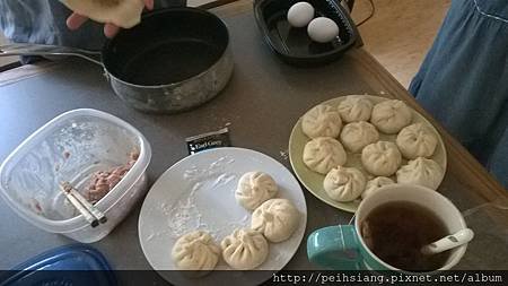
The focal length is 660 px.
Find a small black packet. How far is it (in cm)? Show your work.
Pixel: (208, 140)
Opposite edges: (187, 146), (228, 136)
Size in the image = √((228 - 187)² + (146 - 136)²) = 42 px
Actual size ≈ 6.0 cm
Depth = focal length · actual size / size in the image = 660 · 6.0 / 42 = 94.3 cm
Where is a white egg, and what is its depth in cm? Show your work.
Pixel: (322, 29)
Opposite edges: (307, 29), (338, 31)
Size in the image = √((338 - 307)² + (31 - 29)²) = 31 px
Actual size ≈ 4.7 cm
Depth = focal length · actual size / size in the image = 660 · 4.7 / 31 = 100.1 cm
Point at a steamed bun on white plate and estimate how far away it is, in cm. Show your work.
Pixel: (195, 251)
Opposite edges: (172, 253), (219, 250)
Size in the image = √((219 - 172)² + (253 - 250)²) = 47 px
Actual size ≈ 5.9 cm
Depth = focal length · actual size / size in the image = 660 · 5.9 / 47 = 82.9 cm
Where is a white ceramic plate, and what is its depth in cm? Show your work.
Pixel: (352, 158)
Opposite edges: (292, 167), (440, 137)
Size in the image = √((440 - 292)² + (167 - 137)²) = 151 px
Actual size ≈ 20.3 cm
Depth = focal length · actual size / size in the image = 660 · 20.3 / 151 = 88.7 cm
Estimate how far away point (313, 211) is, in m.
0.870
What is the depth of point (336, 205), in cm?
85.5
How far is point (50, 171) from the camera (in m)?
0.918
